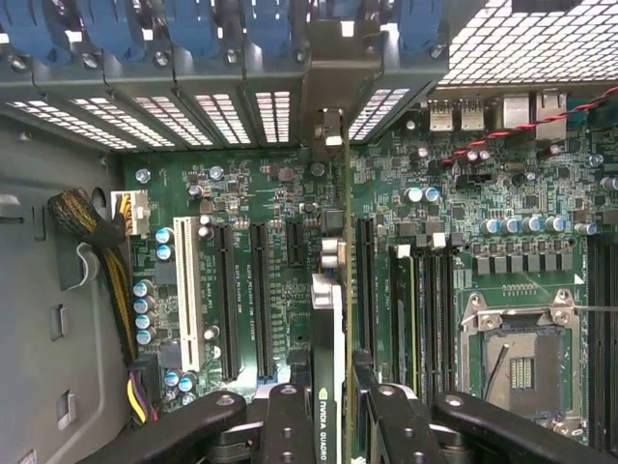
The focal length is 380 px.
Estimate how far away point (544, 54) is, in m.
0.157
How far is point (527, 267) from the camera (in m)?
0.227
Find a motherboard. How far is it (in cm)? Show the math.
Pixel: (470, 266)
Endpoints: (135, 296), (596, 279)
Span in the image = sqrt((596 - 135)^2 + (296 - 279)^2) = 461 px
Physical span ≈ 27.8 cm
Distance from the camera = focal length * physical span / span in the image = 380 * 27.8 / 461 = 22.9 cm
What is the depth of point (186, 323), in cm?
21.2
